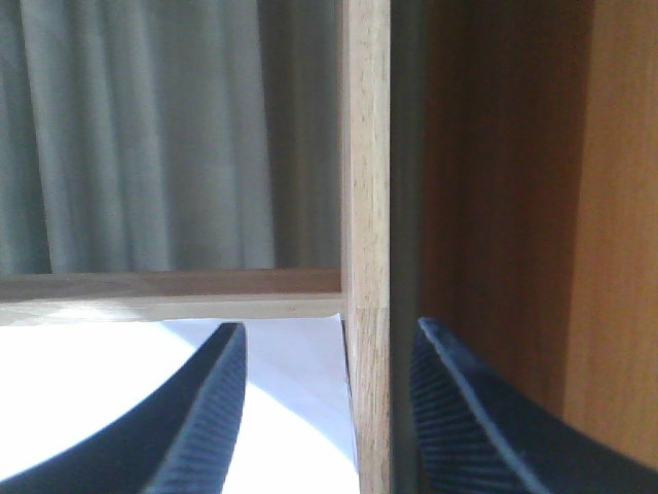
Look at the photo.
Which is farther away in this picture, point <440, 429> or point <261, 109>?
point <261, 109>

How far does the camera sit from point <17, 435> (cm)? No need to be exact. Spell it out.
twenty-seven centimetres

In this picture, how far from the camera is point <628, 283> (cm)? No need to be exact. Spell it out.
thirty-one centimetres

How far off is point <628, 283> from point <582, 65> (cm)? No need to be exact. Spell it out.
fourteen centimetres

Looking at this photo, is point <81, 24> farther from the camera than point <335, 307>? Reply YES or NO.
YES

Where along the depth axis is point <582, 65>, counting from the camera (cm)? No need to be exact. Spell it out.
thirty-four centimetres

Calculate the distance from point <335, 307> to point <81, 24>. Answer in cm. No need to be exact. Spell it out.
forty-five centimetres

